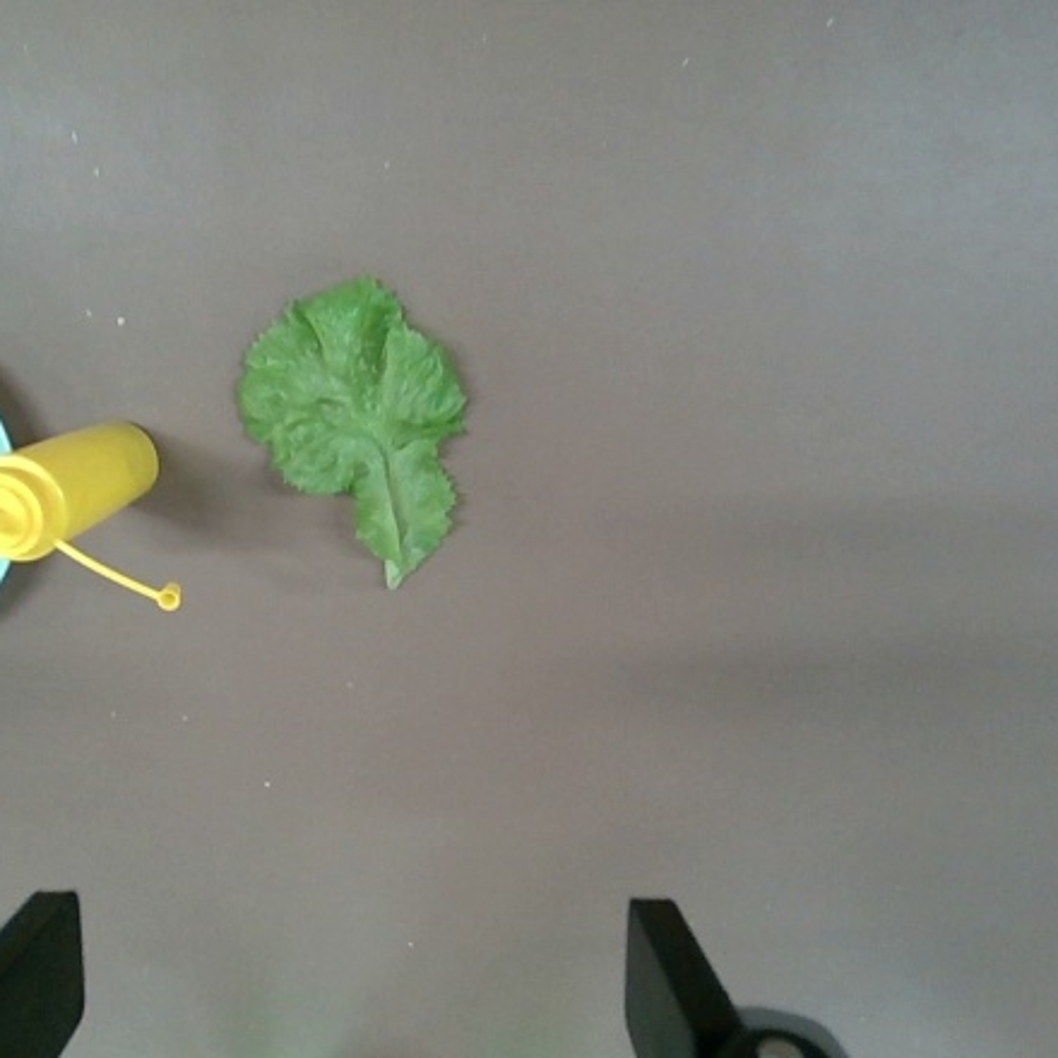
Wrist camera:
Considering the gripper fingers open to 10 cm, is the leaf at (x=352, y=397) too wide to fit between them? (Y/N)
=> Y
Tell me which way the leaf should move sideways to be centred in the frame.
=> right
